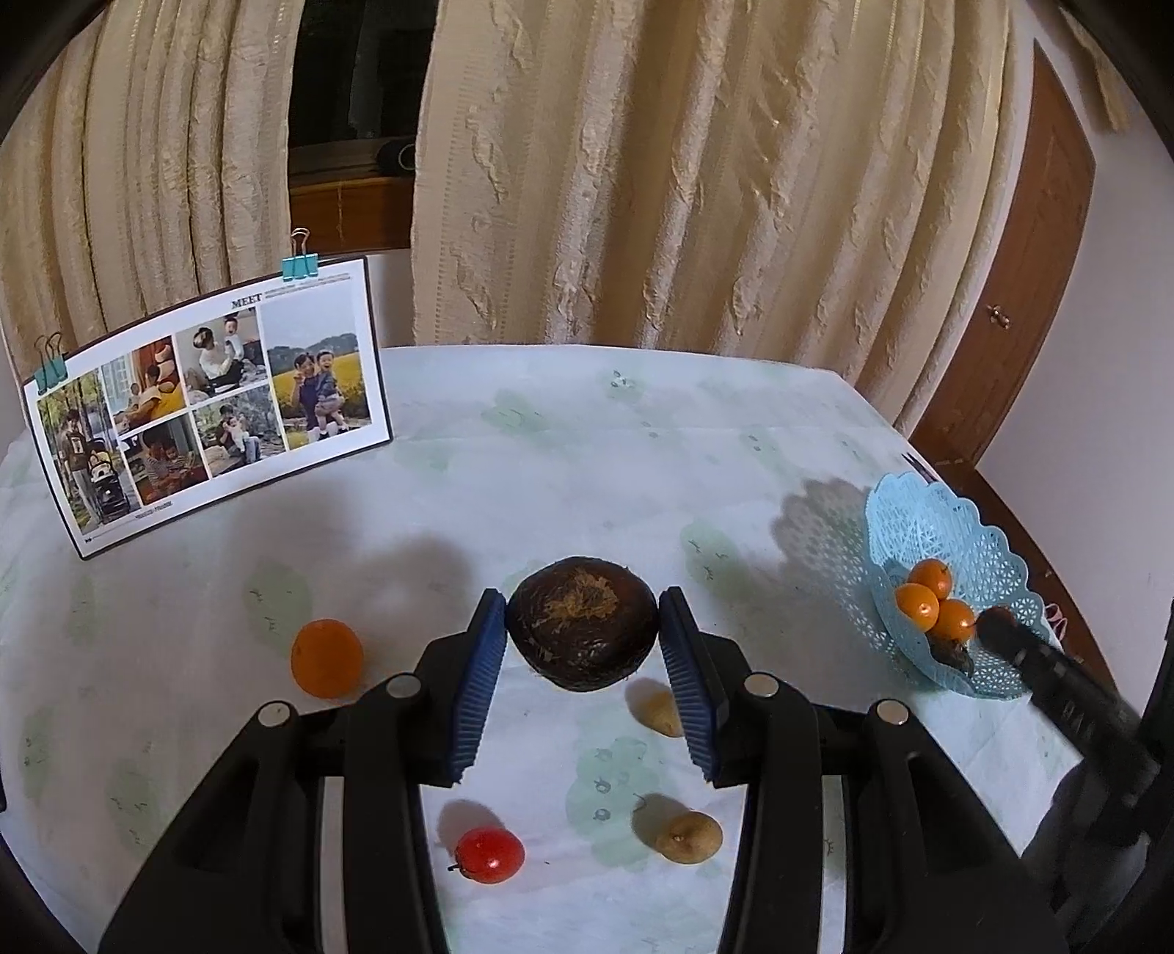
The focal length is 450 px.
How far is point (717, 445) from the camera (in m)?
0.39
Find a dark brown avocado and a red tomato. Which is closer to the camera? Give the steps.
Dark brown avocado: pixel (582, 632), depth ~ 10.8 cm
Red tomato: pixel (489, 853), depth ~ 12.8 cm
Compare the depths: 10.8 < 12.8
Answer: dark brown avocado
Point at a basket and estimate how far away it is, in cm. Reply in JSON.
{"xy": [925, 514], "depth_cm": 31.8}
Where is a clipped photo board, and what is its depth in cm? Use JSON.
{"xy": [213, 397], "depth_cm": 22.5}
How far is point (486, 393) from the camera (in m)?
0.39
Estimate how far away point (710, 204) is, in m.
0.59
